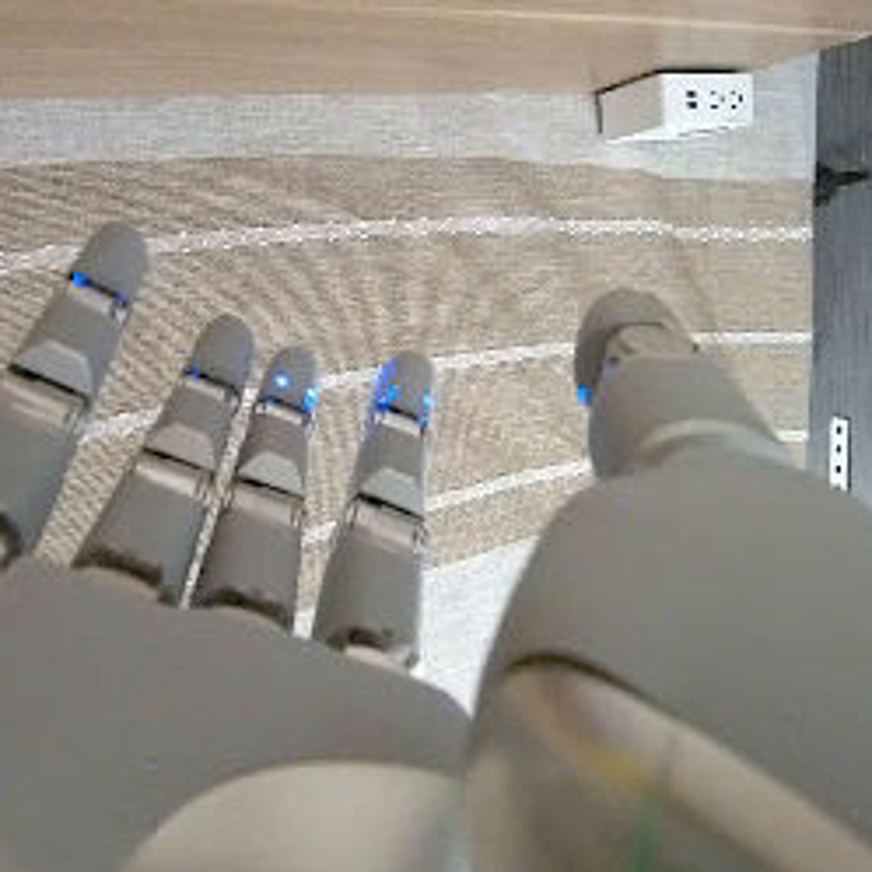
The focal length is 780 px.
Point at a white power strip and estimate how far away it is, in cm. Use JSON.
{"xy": [681, 103], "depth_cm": 72.9}
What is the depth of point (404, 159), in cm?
65.8
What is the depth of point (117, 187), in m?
0.54
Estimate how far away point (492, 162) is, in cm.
70.5
